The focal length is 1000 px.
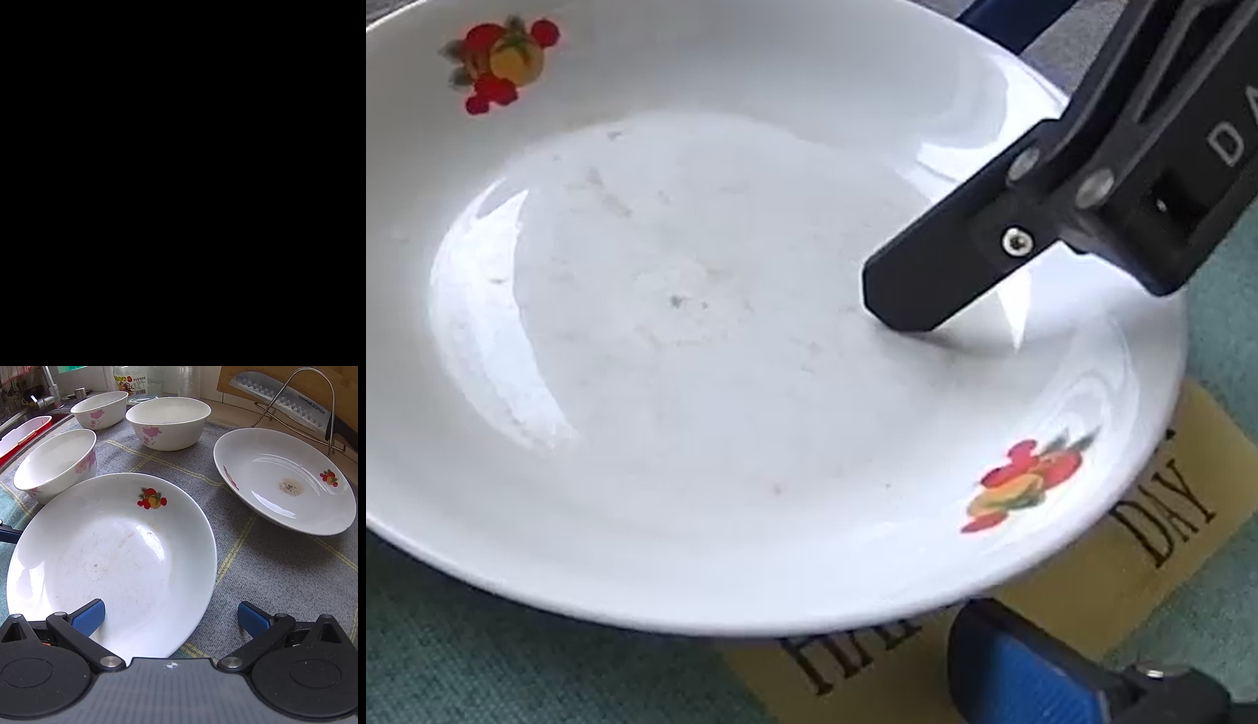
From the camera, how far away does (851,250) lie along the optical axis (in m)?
0.21

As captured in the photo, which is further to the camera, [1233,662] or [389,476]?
[1233,662]

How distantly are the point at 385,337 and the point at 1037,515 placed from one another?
0.380 ft

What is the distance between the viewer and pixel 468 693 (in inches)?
5.53

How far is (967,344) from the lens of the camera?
0.20m

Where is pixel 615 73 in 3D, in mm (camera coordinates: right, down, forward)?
(-47, -71, 235)

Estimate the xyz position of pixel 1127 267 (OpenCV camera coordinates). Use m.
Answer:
(0.046, -0.013, 0.139)

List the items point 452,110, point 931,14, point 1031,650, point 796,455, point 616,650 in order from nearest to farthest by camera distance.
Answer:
point 1031,650 → point 616,650 → point 796,455 → point 452,110 → point 931,14

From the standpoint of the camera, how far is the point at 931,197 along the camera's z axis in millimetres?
230

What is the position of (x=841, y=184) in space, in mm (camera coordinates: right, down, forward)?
(7, -41, 230)

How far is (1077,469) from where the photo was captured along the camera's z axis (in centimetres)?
15.7

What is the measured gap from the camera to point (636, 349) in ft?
0.61

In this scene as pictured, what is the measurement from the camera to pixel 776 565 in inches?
5.81

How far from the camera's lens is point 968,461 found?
177 mm

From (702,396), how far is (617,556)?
46 mm

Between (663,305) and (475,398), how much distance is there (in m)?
0.04

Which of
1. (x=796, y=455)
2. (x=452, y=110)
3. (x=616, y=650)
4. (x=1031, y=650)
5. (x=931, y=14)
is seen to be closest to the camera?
(x=1031, y=650)

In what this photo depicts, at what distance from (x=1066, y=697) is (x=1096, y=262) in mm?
111

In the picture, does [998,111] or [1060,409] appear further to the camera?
[998,111]

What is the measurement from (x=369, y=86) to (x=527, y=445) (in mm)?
93

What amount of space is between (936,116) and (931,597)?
13.9 centimetres

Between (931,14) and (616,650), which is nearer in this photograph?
(616,650)

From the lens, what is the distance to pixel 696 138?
23.3cm
